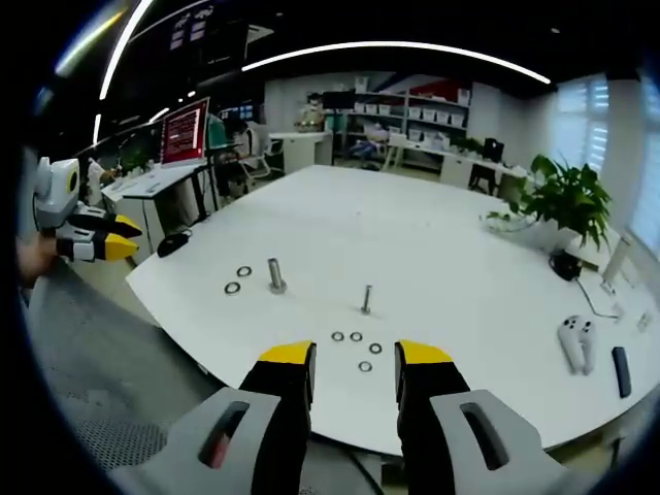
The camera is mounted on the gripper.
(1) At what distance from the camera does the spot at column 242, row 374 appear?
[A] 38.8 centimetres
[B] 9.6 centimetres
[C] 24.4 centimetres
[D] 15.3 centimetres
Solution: C
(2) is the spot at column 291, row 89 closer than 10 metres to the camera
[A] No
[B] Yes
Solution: B
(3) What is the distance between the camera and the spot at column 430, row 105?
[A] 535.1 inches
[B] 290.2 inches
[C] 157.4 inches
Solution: C
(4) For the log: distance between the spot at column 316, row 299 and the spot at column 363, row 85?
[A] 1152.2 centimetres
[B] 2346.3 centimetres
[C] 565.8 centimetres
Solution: C
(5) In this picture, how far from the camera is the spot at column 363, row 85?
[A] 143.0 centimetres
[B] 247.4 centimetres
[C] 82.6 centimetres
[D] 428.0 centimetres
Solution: D
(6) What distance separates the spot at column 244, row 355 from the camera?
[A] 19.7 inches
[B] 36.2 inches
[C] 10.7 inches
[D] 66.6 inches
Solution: C
